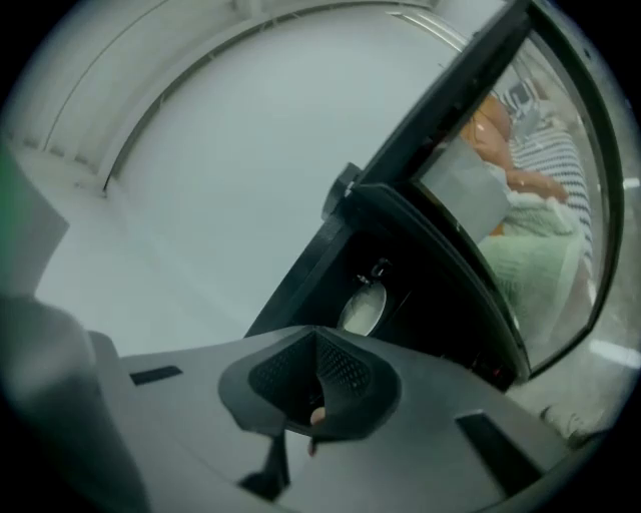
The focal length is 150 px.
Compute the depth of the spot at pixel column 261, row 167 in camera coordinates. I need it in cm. Maybe 58 centimeters.
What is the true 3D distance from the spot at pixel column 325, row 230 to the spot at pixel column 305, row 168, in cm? It's about 56 centimeters.
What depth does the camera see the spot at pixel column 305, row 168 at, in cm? 59 centimeters.
